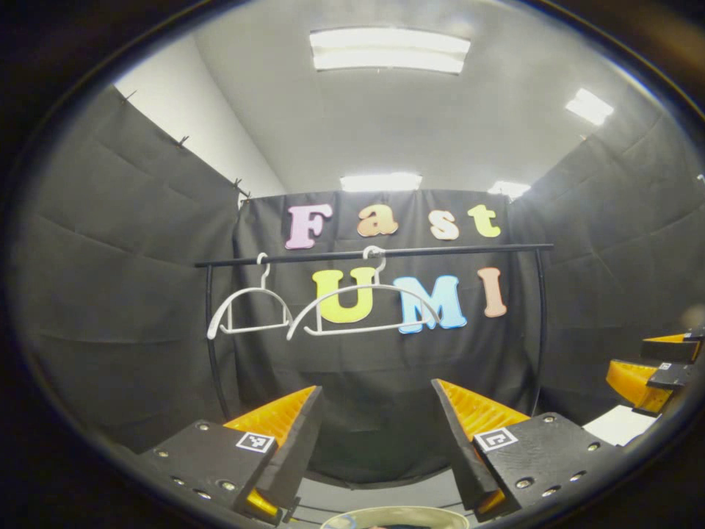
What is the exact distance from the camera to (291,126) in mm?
2310

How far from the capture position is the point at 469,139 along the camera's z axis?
7.082 ft

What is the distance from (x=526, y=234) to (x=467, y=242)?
396 millimetres

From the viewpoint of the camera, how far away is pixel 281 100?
6.159 ft

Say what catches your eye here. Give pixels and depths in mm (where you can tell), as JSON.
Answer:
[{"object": "laundry hamper", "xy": [398, 516]}, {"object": "black rail", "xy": [374, 253], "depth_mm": 516}]

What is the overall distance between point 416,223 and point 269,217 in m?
0.952

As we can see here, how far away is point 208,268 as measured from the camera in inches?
22.56

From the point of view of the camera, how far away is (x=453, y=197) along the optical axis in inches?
52.27

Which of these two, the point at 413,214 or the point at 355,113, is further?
the point at 355,113

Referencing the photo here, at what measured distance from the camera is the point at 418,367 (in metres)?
0.889

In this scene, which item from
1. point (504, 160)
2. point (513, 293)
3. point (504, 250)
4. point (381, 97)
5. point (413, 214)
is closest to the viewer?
point (504, 250)

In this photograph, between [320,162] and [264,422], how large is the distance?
11.071 feet

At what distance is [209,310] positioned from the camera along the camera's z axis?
54.7 cm

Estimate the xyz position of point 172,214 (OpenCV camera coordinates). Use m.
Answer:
(-0.926, -0.293, 0.912)

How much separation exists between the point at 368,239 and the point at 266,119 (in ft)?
7.525

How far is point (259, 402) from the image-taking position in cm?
88.6

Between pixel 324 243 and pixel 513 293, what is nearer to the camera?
pixel 513 293

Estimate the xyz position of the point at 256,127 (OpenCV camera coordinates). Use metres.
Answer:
(-1.225, -1.926, 2.276)
